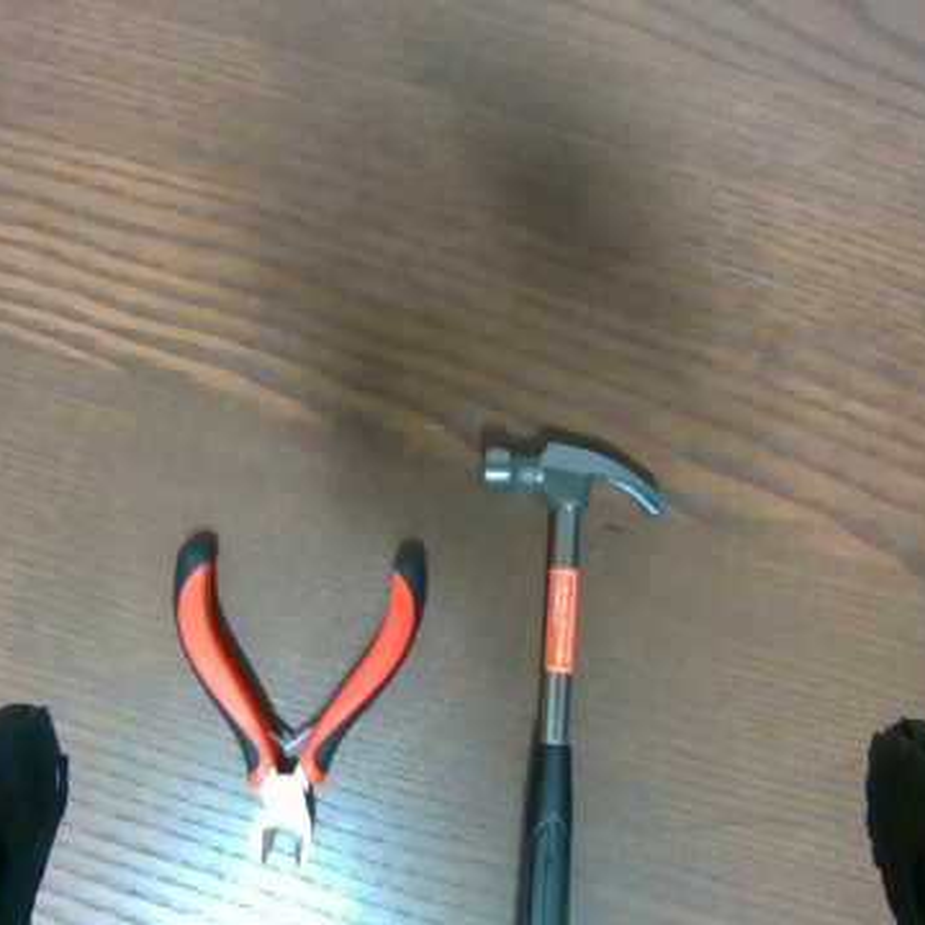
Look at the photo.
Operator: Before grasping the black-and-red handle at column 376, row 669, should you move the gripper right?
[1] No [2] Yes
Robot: 1
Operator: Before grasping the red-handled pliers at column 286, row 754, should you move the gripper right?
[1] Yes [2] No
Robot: 2
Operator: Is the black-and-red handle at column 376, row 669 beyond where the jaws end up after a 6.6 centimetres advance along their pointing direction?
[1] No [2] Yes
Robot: 2
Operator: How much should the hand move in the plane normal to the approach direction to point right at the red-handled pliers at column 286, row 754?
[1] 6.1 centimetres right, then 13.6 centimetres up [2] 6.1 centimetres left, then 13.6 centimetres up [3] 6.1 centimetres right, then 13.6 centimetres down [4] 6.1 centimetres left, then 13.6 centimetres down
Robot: 4
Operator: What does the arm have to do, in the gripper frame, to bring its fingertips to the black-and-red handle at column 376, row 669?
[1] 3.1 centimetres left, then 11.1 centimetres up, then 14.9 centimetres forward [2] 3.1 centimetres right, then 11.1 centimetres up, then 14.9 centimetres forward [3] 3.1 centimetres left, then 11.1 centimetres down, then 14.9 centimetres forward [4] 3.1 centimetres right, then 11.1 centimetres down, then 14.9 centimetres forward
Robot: 3
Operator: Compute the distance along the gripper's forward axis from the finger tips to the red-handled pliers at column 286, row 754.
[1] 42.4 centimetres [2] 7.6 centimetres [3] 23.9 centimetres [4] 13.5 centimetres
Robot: 4
